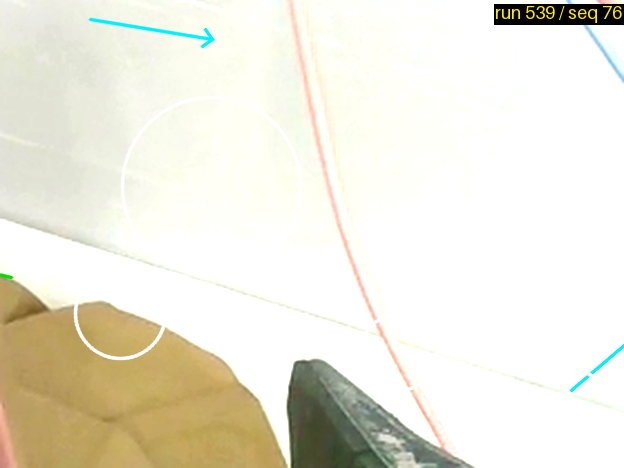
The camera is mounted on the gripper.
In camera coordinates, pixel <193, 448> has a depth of 62.1 centimetres.
